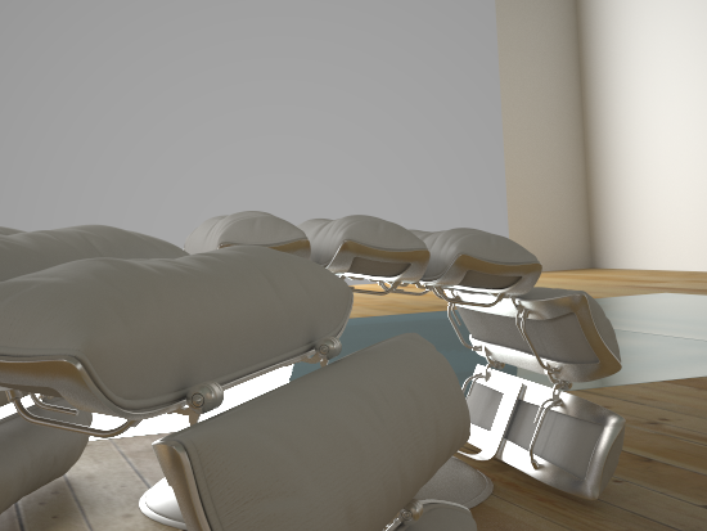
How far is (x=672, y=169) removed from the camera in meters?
7.47

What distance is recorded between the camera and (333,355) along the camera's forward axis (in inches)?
40.1

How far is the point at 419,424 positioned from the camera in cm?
89

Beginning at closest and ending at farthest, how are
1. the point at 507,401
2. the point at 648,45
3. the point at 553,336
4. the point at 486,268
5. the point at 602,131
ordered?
the point at 486,268
the point at 553,336
the point at 507,401
the point at 648,45
the point at 602,131

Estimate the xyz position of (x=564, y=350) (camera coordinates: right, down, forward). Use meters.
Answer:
(0.30, 0.12, 1.66)

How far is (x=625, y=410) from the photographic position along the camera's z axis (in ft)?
7.83

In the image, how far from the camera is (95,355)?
645mm

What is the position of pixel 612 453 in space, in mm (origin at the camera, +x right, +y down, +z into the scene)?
(357, 259, 1616)

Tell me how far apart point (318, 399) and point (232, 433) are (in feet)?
0.42

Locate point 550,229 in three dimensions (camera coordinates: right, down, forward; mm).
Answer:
(1422, -264, 8353)

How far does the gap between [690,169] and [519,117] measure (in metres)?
1.41

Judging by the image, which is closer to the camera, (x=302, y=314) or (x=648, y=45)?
(x=302, y=314)

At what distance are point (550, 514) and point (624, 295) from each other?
4159mm

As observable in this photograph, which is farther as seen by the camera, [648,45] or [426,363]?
[648,45]

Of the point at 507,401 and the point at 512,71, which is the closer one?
the point at 507,401

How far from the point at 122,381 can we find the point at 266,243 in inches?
32.5

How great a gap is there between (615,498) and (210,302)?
1018 mm

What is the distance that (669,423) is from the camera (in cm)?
222

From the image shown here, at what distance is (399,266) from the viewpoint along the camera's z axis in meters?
1.56

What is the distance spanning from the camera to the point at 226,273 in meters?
0.90

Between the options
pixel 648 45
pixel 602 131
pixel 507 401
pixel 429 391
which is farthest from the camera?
pixel 602 131

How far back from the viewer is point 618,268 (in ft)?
26.7

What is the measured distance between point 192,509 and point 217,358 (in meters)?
0.22
